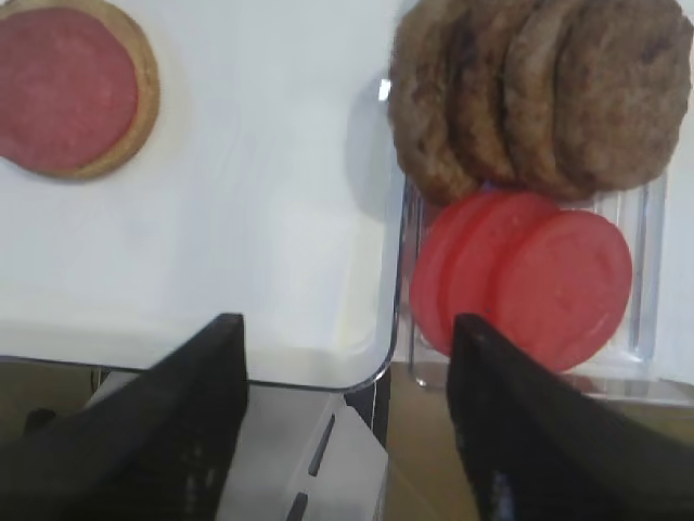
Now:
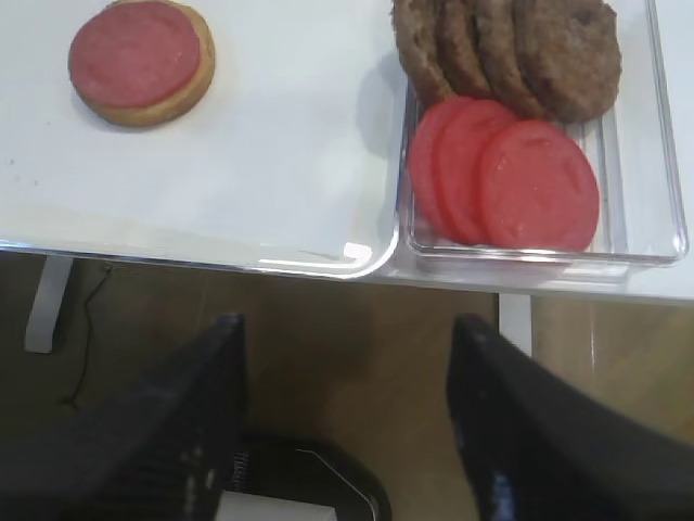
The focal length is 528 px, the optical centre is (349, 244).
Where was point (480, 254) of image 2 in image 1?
hidden
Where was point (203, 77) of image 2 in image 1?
[146, 118]
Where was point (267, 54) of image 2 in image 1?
[225, 67]
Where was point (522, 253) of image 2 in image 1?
hidden
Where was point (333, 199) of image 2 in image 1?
[322, 271]
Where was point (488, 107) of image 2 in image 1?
[511, 205]
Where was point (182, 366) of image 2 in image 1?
on the gripper
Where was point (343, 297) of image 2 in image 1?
hidden
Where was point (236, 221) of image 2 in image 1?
[213, 300]
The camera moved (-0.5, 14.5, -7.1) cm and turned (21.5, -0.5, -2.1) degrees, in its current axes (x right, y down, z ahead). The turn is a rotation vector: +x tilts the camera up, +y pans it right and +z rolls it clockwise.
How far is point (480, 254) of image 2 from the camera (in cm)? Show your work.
Same point in image 1: hidden, so can't triangulate
Depth: about 26.4 cm
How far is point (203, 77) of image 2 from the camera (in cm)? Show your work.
Same point in image 1: (146, 118)
Lens distortion: small
Without the rotation = (146, 118) rotated by (-21.5, 0.5, 2.1) degrees = (156, 312)
Shift in y = 312 - 77 = 235 px
Pixels from centre = 312 - 244 = 68 px
Depth = (focal length * move down - pixels from centre * move ahead) / shift = (528 * 14.5 - 68 * (-7.1)) / 235 = (7656 - (-482.8)) / 235 = 8138.8 / 235 = 34.6 cm
